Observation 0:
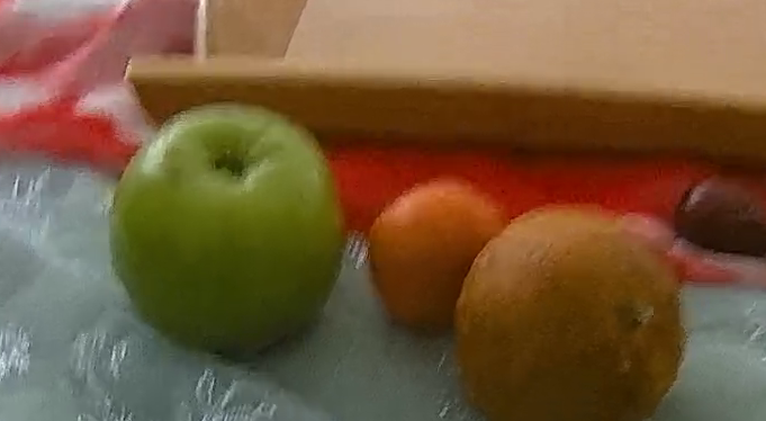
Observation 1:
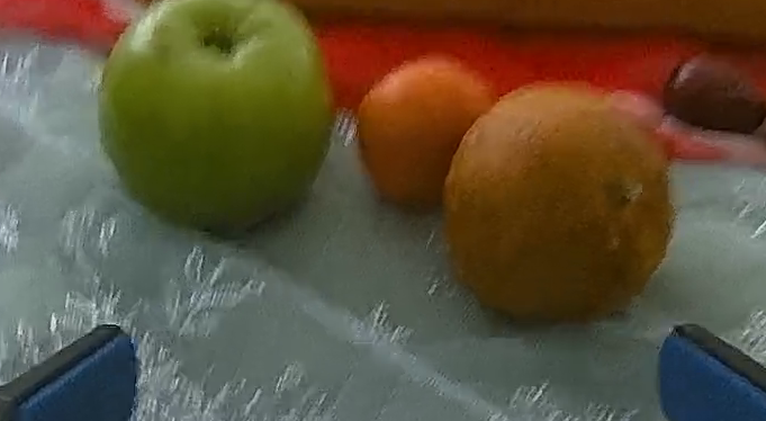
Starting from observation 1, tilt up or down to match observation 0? up
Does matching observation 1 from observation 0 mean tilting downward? yes
